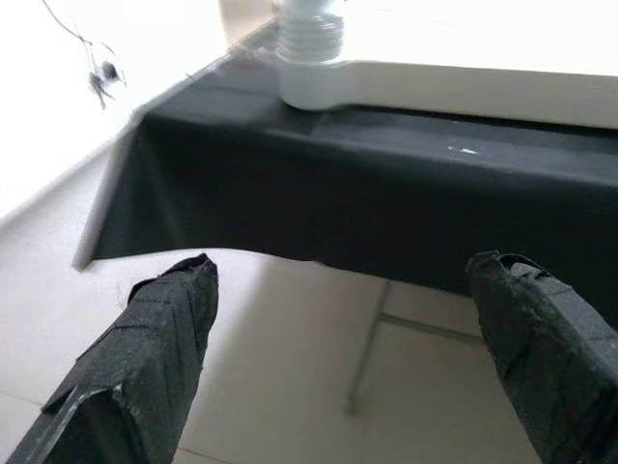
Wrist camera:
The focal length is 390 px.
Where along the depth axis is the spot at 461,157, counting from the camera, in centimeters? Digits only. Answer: 27.2
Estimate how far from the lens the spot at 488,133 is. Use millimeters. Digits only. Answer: 296
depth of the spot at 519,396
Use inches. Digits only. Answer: 3.2
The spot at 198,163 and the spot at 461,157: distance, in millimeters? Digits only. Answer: 196
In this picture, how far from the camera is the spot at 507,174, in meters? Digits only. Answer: 0.259
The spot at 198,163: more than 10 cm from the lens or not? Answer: yes
